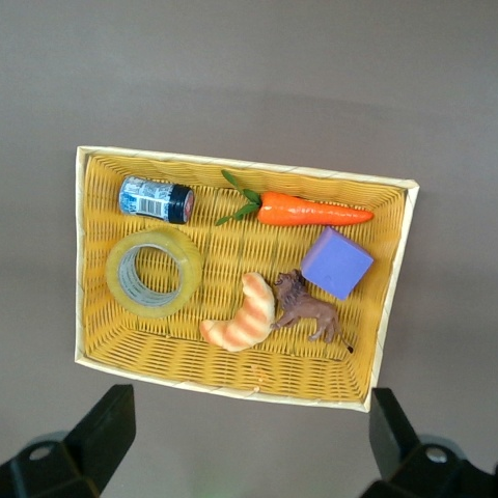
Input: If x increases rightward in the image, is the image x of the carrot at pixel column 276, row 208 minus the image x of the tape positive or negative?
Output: Positive
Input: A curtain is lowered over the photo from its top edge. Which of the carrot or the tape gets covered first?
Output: The carrot
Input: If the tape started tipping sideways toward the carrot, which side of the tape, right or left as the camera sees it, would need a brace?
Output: Right
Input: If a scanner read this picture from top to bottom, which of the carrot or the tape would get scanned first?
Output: The carrot
